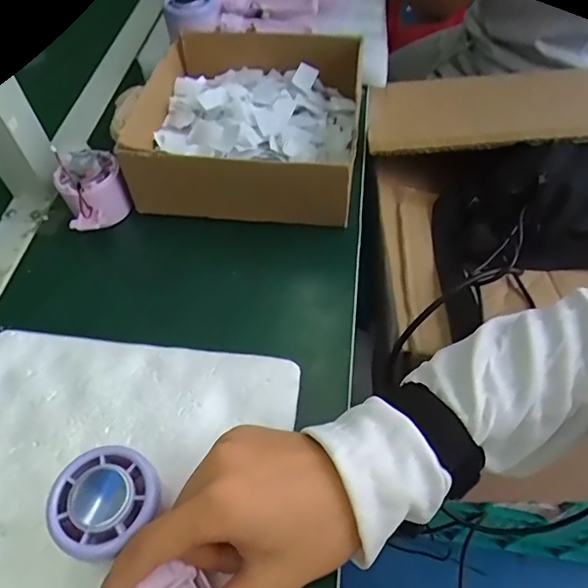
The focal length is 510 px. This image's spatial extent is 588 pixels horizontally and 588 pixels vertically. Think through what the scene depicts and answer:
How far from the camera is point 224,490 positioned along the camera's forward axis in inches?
9.35

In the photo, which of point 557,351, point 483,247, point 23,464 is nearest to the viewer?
point 557,351

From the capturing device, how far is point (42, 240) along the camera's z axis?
0.457 m

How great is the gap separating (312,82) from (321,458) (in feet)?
1.265

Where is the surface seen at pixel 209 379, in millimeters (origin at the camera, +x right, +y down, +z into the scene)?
(-60, 61, 359)

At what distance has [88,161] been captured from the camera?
435 mm

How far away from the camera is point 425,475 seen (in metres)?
0.258

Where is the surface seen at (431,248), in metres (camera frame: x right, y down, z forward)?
(0.122, -0.040, 0.448)

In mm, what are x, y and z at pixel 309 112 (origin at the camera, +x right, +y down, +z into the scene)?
(14, -172, 478)

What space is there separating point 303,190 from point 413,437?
0.222 meters

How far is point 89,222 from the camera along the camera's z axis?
43.4 centimetres

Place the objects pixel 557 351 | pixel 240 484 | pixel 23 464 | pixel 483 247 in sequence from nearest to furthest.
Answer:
pixel 240 484
pixel 557 351
pixel 23 464
pixel 483 247

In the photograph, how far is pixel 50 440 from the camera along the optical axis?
1.111 ft

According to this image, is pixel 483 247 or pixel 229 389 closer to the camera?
pixel 229 389

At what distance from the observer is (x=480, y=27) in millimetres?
742

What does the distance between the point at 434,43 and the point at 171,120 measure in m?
0.613

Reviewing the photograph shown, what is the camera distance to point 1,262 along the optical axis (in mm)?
446

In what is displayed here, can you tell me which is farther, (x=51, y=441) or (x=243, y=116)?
(x=243, y=116)

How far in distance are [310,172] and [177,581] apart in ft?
0.936

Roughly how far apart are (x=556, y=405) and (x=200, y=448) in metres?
0.217

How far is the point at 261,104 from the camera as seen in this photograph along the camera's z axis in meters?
0.475

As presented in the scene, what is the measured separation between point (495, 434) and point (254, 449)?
0.131 m

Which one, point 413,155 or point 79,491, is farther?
point 413,155
